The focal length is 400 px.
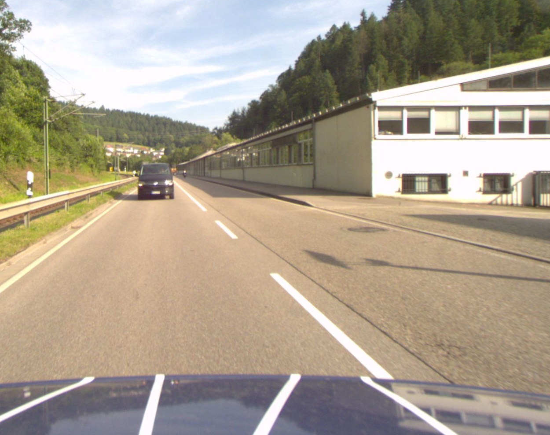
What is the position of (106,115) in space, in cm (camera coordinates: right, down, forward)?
(-1339, -806, 2929)

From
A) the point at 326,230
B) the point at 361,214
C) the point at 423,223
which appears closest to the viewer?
the point at 326,230

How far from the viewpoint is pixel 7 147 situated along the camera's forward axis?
33.1 meters

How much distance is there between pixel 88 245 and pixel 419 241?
23.0 ft

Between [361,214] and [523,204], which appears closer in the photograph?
[361,214]

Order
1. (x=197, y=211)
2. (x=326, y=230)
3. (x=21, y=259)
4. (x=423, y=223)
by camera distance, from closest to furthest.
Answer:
(x=21, y=259)
(x=326, y=230)
(x=423, y=223)
(x=197, y=211)

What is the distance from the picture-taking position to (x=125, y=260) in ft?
23.4

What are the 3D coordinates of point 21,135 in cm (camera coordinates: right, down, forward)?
(-2455, -781, 3374)

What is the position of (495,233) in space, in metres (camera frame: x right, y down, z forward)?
(4.45, 0.26, 10.43)

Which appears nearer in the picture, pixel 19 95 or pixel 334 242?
pixel 334 242

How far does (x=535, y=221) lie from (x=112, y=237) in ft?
40.9

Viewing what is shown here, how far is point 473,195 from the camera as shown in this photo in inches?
790

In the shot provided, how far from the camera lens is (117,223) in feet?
38.6

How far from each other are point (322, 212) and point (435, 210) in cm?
377

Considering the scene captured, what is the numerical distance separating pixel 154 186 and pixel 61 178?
29490 millimetres

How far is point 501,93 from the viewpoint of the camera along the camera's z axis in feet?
65.3

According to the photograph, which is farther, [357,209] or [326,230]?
[357,209]

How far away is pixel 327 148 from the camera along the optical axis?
23.1 m

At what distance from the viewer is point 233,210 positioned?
50.9 feet

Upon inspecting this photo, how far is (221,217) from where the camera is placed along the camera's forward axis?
13.3m

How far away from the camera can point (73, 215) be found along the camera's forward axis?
12.3m

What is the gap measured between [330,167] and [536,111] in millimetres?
8452

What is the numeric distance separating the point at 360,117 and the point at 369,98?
1.24m
